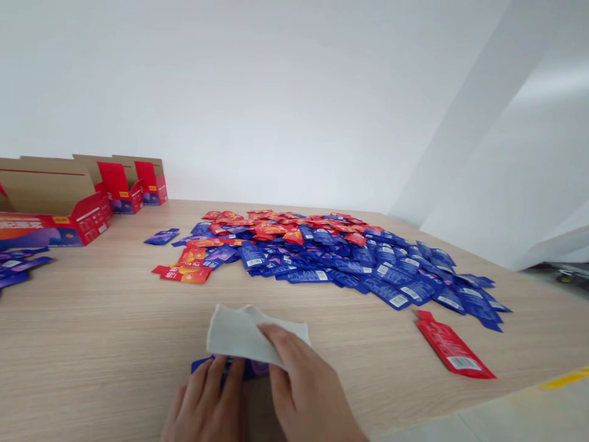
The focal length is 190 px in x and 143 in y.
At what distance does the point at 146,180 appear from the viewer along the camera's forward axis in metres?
0.78

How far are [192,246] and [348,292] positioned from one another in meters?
0.46

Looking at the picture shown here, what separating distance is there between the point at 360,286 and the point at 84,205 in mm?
804

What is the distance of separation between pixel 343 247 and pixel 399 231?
0.65m

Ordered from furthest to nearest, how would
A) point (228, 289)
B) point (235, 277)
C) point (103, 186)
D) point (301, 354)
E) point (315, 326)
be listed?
1. point (103, 186)
2. point (235, 277)
3. point (228, 289)
4. point (315, 326)
5. point (301, 354)

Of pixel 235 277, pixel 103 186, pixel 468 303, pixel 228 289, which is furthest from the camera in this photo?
pixel 103 186

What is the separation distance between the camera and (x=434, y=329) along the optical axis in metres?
0.41

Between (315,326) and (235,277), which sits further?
(235,277)

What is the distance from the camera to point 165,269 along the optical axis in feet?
1.42

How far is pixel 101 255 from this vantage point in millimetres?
441

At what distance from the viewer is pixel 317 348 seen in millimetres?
316

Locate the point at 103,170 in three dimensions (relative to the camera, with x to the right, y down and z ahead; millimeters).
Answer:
(-689, -243, 606)

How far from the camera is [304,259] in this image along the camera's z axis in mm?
547

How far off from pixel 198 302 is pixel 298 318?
0.667 ft

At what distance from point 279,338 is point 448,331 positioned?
0.38 metres

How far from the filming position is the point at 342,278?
0.53 metres

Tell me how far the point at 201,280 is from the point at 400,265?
56.0 centimetres

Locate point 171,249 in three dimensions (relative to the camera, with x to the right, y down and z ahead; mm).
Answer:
(-368, 115, 525)

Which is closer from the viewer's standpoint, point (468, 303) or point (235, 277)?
point (235, 277)

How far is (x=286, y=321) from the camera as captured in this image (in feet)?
1.17

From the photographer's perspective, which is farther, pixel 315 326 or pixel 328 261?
pixel 328 261

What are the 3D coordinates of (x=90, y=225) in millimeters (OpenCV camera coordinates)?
(-600, 17, 488)

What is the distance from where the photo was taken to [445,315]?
46.9 cm
